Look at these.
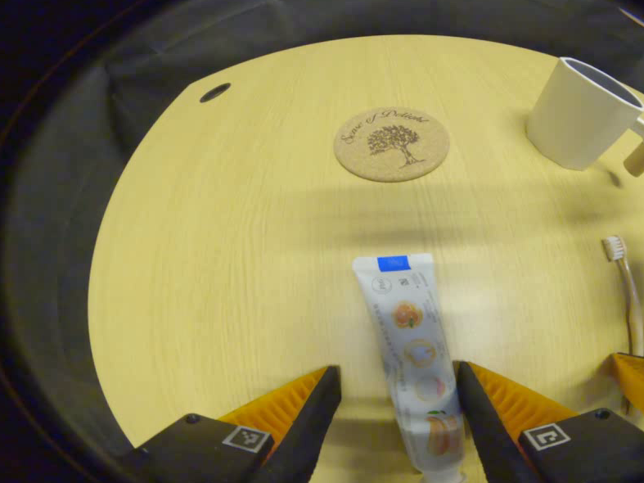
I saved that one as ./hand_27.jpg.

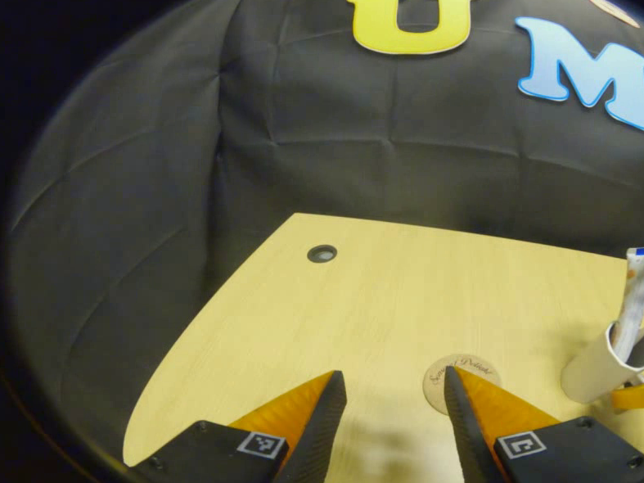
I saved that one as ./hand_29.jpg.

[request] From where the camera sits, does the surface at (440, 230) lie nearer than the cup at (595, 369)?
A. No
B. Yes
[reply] A.
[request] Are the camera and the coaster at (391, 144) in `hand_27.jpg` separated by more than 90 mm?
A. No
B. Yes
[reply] B.
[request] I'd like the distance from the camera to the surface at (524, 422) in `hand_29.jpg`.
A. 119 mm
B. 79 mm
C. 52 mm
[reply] C.
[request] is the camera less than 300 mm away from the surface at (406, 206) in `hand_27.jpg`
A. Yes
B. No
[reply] A.
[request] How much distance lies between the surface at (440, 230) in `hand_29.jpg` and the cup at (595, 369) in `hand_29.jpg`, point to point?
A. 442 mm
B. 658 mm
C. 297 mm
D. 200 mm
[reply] A.
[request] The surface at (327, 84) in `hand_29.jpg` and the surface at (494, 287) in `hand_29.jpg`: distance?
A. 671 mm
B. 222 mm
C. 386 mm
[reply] A.
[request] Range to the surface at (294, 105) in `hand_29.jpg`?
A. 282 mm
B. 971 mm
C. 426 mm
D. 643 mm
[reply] D.
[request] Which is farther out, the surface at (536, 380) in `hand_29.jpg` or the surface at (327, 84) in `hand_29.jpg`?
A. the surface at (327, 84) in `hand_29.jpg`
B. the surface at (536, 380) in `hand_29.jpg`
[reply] A.
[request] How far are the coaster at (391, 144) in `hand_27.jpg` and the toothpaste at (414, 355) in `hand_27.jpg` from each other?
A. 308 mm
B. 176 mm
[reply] B.
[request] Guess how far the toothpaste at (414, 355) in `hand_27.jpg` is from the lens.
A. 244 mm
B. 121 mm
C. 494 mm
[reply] B.
